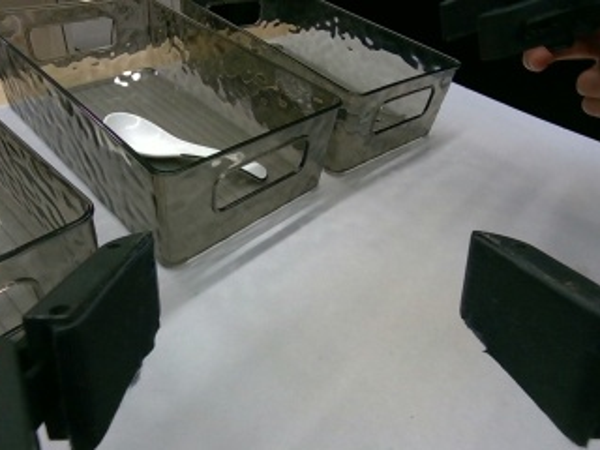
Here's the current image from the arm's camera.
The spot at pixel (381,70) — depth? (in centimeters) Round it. Its depth is about 45 cm.
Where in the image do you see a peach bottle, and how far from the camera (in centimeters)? I don't see any peach bottle in this image.
